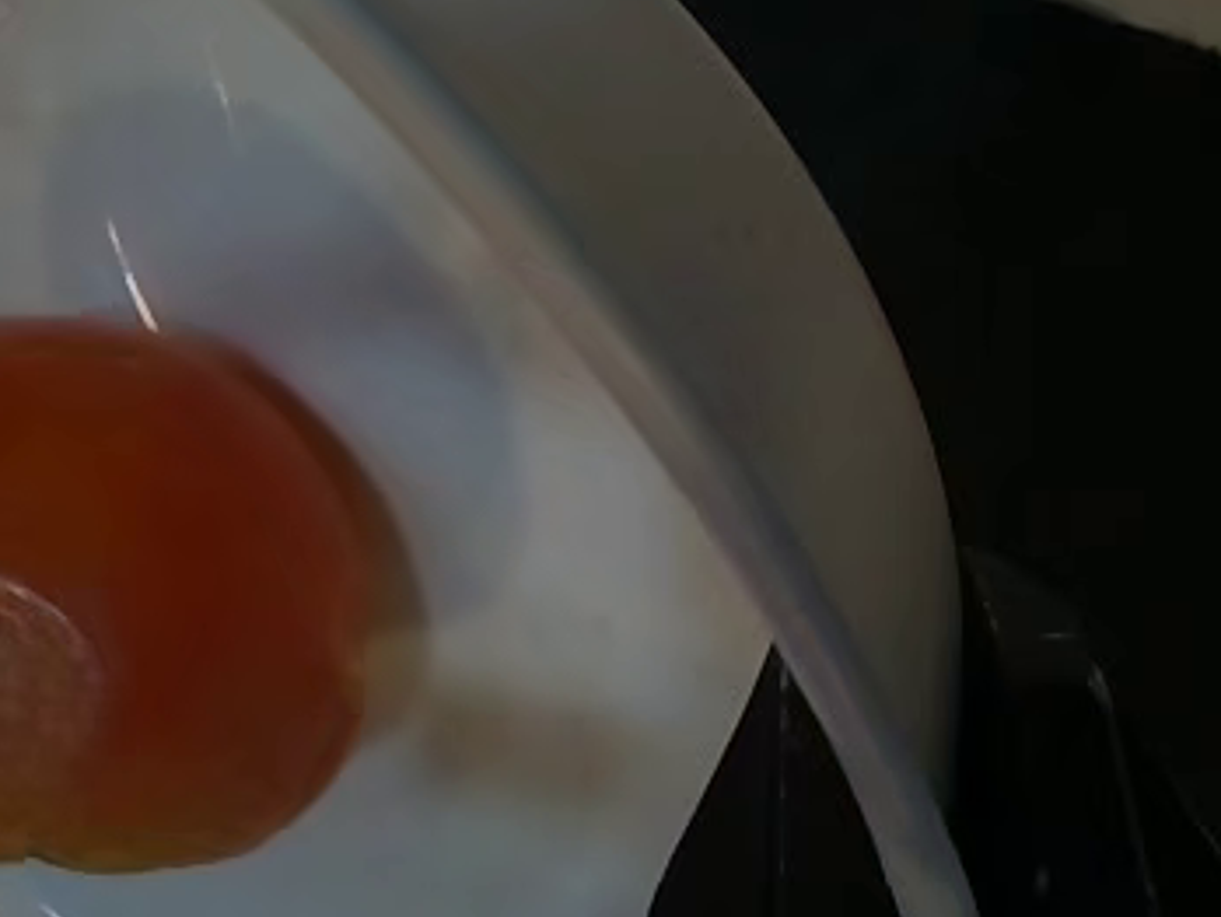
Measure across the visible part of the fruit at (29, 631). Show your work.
True span ~ 4.6 cm
Opposite edges: (29, 320), (29, 855)
Span in the image = 855 - 320 = 535 px
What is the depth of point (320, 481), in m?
0.133
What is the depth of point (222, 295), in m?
0.128
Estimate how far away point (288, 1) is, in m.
0.055
